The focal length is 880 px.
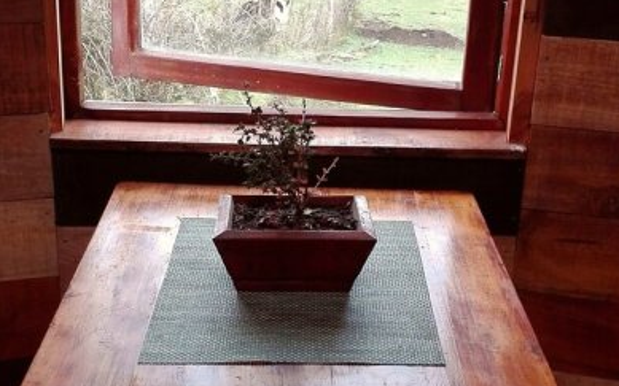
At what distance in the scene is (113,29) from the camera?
1975 mm

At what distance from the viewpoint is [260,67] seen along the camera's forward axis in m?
2.00

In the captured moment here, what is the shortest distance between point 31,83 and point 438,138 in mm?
877

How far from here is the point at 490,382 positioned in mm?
1202

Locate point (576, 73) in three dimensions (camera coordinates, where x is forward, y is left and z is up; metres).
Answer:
(1.81, -0.54, 0.24)

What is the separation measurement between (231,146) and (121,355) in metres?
0.72

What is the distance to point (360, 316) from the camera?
1348 mm

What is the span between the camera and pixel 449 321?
4.43 ft

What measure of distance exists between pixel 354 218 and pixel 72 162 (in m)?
0.72

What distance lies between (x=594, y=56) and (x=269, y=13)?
701 millimetres

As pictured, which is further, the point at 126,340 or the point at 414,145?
the point at 414,145

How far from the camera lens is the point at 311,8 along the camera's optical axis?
1969 millimetres

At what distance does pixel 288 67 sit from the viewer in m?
2.01

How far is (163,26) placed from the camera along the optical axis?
200cm

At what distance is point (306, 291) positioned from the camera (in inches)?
55.8

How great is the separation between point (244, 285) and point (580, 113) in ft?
2.78

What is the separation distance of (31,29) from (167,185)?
1.40ft

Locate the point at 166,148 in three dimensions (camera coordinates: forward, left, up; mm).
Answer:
(1873, 306, 95)

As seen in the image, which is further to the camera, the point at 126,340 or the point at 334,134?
the point at 334,134

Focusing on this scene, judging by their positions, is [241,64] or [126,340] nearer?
[126,340]

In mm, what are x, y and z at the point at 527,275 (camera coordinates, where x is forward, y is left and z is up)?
(1963, -478, -181)
